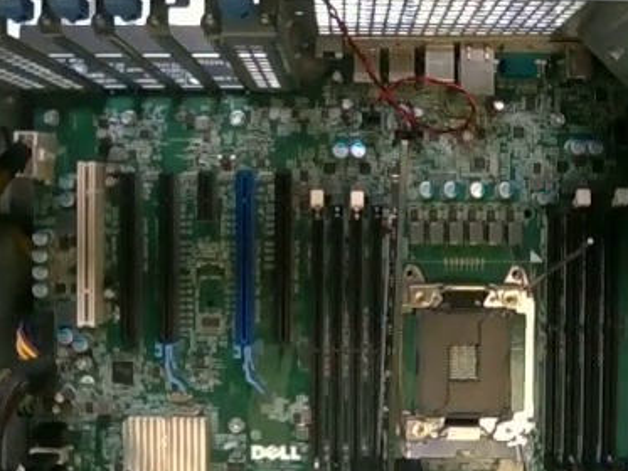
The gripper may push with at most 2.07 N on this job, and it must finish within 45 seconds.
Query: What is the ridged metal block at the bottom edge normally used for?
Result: It is used to carry heat away from a chip.
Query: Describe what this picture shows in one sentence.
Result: It shows the inside of a Dell computer from above, with a green motherboard that has a processor socket, memory slots and expansion slots.
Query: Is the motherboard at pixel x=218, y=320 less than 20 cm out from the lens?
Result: No.
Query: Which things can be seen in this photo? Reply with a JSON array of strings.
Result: ["green motherboard", "processor socket", "memory slots", "expansion slots", "heatsink", "capacitors", "red wire"]
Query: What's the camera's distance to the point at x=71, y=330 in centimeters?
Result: 35.7 cm.
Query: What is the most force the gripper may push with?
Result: The gripper may push with at most 2.07 N.
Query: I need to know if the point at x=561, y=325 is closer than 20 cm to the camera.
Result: No.
